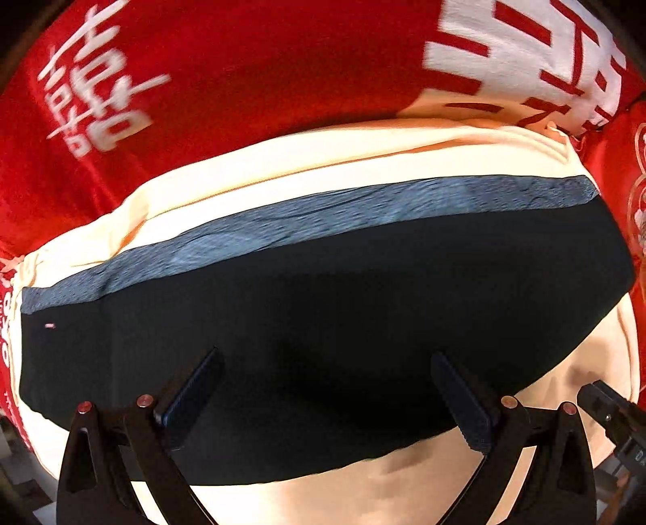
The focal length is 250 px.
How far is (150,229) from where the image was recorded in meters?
0.21

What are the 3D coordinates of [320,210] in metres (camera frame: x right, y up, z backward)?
(-0.005, 0.050, -0.198)

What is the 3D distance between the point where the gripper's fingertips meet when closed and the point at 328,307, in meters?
0.05

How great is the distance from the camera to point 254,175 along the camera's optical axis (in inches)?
8.01

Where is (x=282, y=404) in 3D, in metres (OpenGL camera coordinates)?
(-0.032, -0.095, -0.159)

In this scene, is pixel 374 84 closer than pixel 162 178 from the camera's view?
Yes

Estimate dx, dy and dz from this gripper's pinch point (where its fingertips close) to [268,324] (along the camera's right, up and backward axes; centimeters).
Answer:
(-4.3, -0.4, -4.8)

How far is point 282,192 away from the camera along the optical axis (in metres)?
0.20

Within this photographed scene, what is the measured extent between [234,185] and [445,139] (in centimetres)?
20.4

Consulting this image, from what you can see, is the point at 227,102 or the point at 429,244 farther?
the point at 429,244

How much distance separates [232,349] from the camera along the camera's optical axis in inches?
6.90

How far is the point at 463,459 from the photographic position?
0.14 metres

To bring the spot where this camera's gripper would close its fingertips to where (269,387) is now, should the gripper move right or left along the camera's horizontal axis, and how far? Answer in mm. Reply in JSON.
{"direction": "left", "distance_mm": 41}

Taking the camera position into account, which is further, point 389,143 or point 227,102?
point 389,143

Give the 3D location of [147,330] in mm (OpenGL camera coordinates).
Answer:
(-167, -54, -183)

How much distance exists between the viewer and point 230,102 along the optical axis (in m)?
0.13

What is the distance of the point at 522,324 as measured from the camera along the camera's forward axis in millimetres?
161

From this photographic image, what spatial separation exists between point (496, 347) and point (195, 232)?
27.9 cm

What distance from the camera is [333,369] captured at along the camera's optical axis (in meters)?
0.17

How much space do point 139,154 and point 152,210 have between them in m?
0.07

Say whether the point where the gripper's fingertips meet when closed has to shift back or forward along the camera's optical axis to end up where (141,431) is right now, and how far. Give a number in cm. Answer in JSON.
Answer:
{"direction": "back", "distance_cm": 8.3}

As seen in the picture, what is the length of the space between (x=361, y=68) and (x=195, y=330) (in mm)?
234

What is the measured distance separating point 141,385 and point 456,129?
39.1cm

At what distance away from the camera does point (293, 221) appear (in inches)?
7.81
